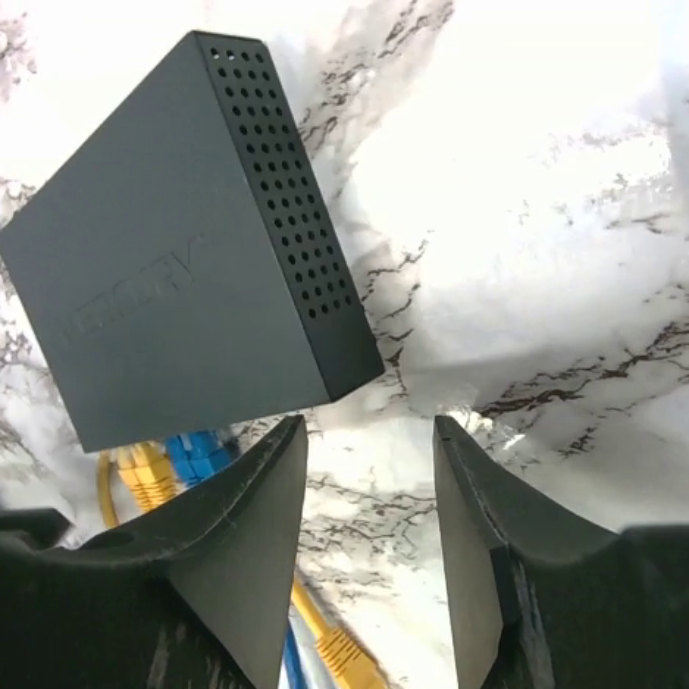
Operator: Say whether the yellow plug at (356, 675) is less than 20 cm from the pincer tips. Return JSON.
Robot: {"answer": true}
